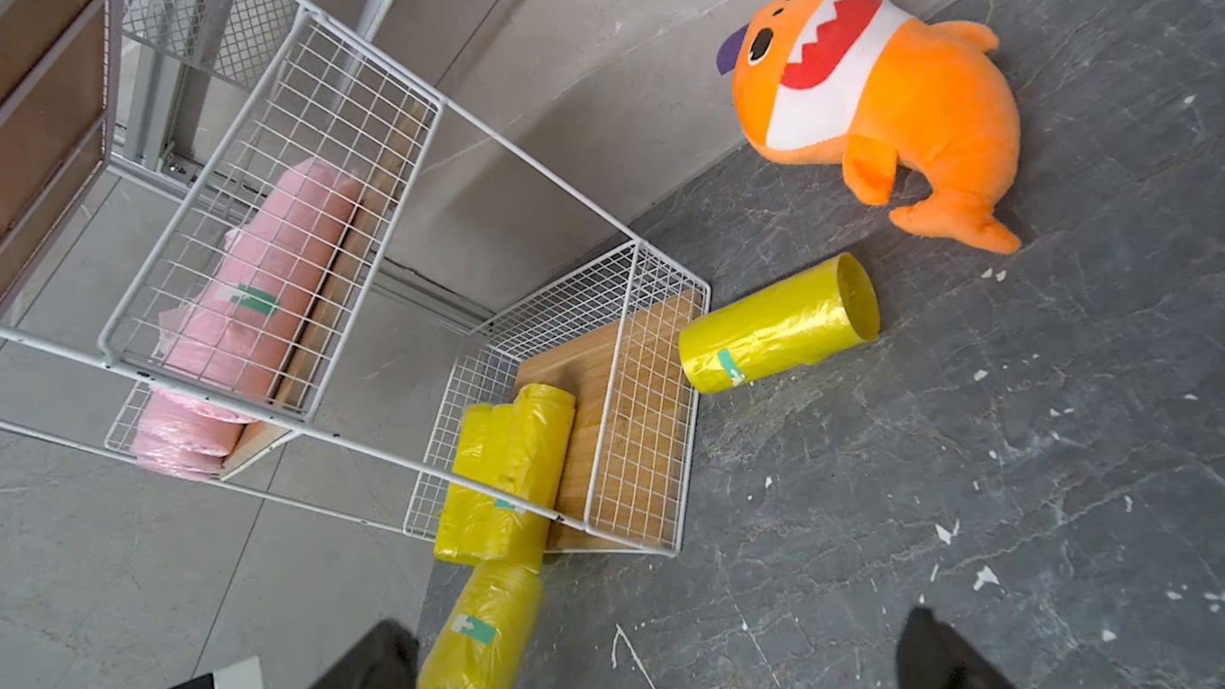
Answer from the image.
In a list sorted by decreasing x-coordinate, would an object exactly at the image centre come after or before the orange plush shark? Answer in JSON.
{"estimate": "after"}
After a quarter turn clockwise of the image, which of the orange plush shark or the yellow roll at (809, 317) lies closer to the left edge? Answer in JSON.
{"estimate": "the yellow roll"}
Which half, top or bottom, does the yellow roll occupy after the frame is given a three-quarter turn clockwise? Answer in JSON.
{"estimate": "top"}
